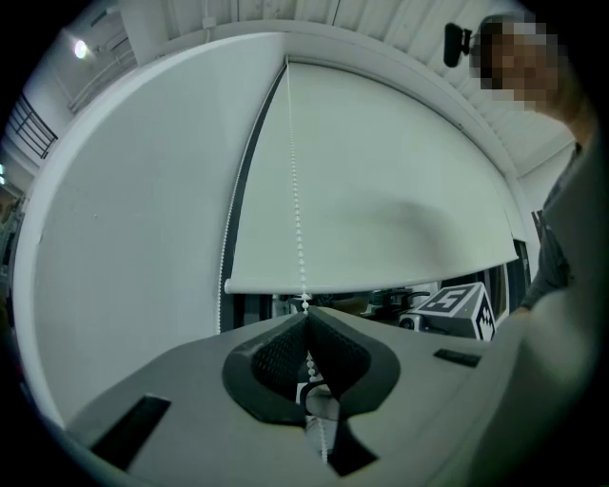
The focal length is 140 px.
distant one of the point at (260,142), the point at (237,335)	The point at (260,142).
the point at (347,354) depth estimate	6.3 cm.
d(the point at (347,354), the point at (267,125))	46.4 cm.
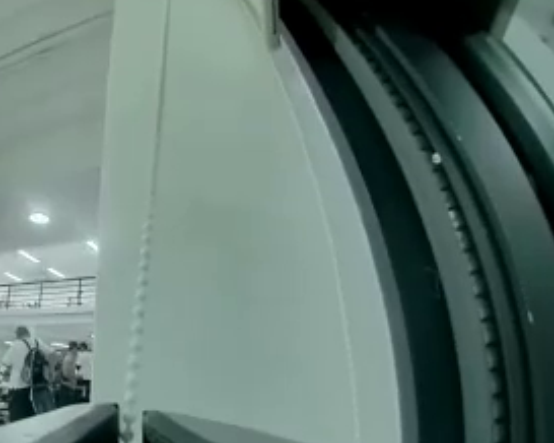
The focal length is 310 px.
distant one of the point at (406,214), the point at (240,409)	The point at (406,214).
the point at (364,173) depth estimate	27.6 cm.
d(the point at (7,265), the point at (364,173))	406.0 cm.
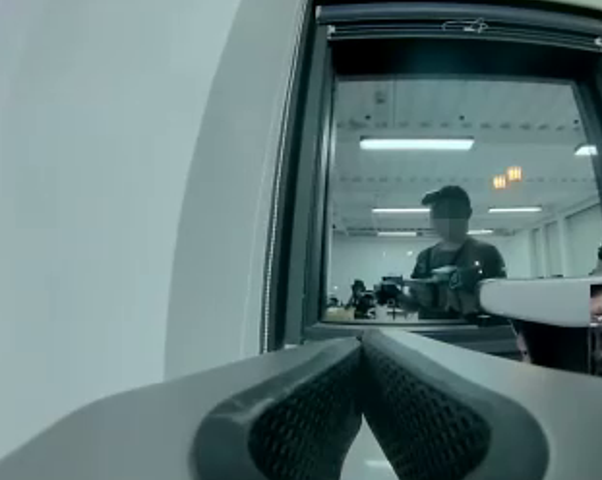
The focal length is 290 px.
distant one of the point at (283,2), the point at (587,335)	The point at (283,2).
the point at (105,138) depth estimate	36.5 cm.
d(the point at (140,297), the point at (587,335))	40.6 cm.
